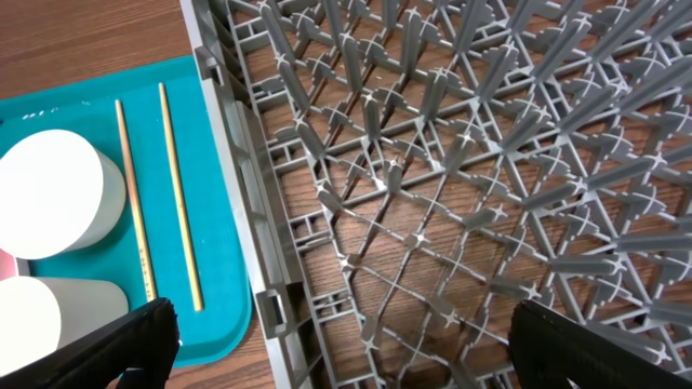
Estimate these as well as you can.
Q: In photo terms, if a rope tied to the thin wooden chopstick @ (190, 264) is pulled leftwards, does the thin wooden chopstick @ (190, 264) move toward the centre or away from the centre?
A: away from the centre
Q: If the right side of the image is trimmed away right up to the gripper, is the thin wooden chopstick @ (190, 264) removed?
A: no
